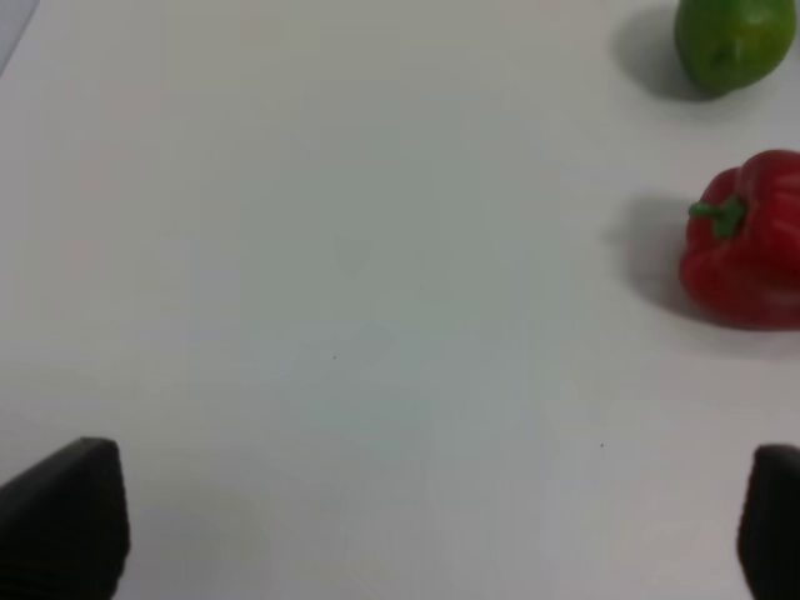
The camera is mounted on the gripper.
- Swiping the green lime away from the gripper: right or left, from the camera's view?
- right
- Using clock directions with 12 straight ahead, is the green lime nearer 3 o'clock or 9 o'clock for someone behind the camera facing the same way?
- 3 o'clock
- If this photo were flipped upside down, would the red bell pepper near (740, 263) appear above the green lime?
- yes
